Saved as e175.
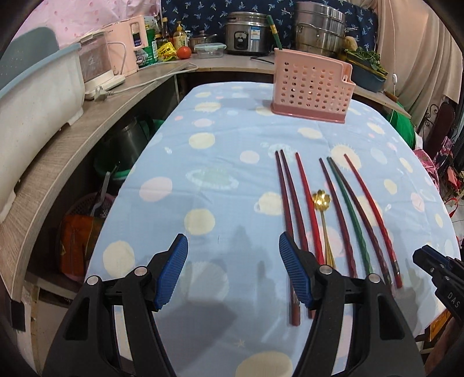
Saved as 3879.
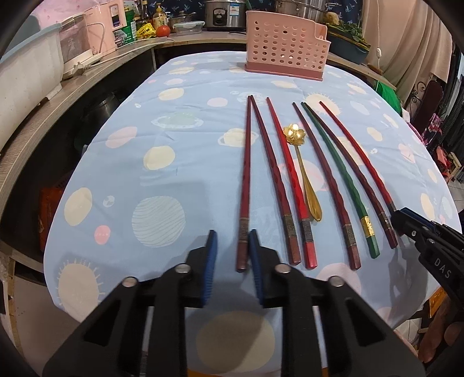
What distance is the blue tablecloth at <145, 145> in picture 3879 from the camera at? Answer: The picture puts the blue tablecloth at <145, 145> in picture 3879 at a depth of 18.5 centimeters.
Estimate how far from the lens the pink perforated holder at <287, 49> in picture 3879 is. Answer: The pink perforated holder at <287, 49> in picture 3879 lies at roughly 27.5 centimeters from the camera.
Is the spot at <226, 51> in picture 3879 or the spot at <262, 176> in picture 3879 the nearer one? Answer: Between the spot at <226, 51> in picture 3879 and the spot at <262, 176> in picture 3879, the lens is nearest to the spot at <262, 176> in picture 3879.
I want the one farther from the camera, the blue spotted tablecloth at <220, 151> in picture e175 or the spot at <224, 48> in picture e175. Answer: Measured from the camera, the farther of the blue spotted tablecloth at <220, 151> in picture e175 and the spot at <224, 48> in picture e175 is the spot at <224, 48> in picture e175.
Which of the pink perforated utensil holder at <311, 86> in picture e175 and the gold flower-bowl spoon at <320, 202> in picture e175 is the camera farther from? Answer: When the pink perforated utensil holder at <311, 86> in picture e175 and the gold flower-bowl spoon at <320, 202> in picture e175 are compared by camera distance, the farther is the pink perforated utensil holder.
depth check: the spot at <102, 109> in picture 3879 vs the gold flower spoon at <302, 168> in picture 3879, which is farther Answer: Comparing how far the spot at <102, 109> in picture 3879 and the gold flower spoon at <302, 168> in picture 3879 are from the camera, the farther is the spot at <102, 109> in picture 3879.
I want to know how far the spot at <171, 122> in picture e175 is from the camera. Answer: The picture puts the spot at <171, 122> in picture e175 at a depth of 34.7 centimeters.
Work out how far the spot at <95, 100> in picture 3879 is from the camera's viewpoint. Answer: The depth of the spot at <95, 100> in picture 3879 is 38.6 centimeters.
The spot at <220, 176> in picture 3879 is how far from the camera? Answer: The camera sees the spot at <220, 176> in picture 3879 at a depth of 16.1 centimeters.
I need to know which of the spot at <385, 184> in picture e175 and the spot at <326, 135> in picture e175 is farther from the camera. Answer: Between the spot at <385, 184> in picture e175 and the spot at <326, 135> in picture e175, the object deeper in the scene is the spot at <326, 135> in picture e175.
